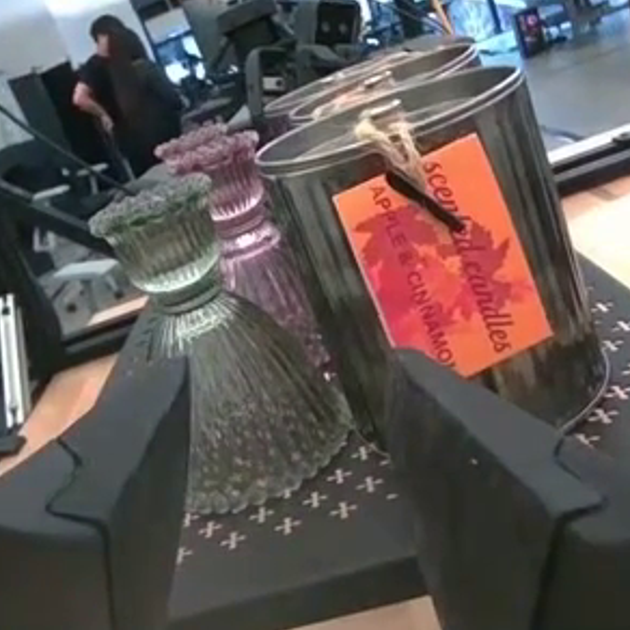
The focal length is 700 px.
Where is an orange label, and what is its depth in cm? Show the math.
Pixel: (447, 279)
Edge pixels: (372, 295), (516, 236)
Span in the image = √((516 - 372)² + (295 - 236)²) = 156 px
True span ≈ 3.4 cm
Distance = focal length · true span / span in the image = 700 · 3.4 / 156 = 15.3 cm
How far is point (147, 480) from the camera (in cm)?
7.5
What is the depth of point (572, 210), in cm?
68.6
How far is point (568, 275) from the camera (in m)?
0.167
